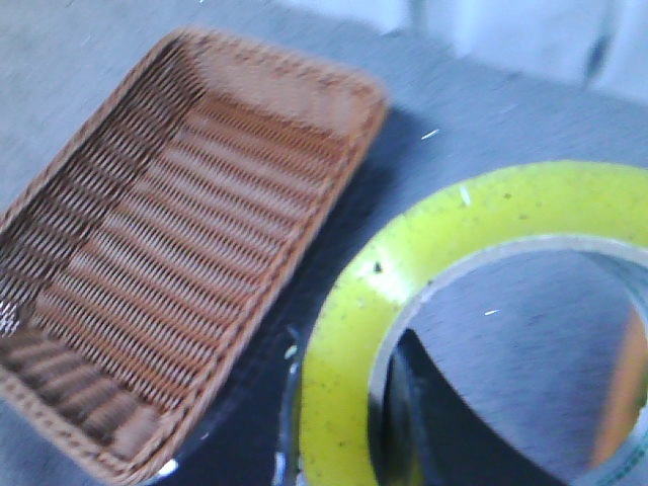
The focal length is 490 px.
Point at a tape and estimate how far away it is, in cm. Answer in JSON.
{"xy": [583, 207], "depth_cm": 8.3}
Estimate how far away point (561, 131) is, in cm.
40.5
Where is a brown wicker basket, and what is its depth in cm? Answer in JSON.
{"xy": [152, 247], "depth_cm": 41.8}
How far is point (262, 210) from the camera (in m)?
0.412
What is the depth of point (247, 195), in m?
0.422
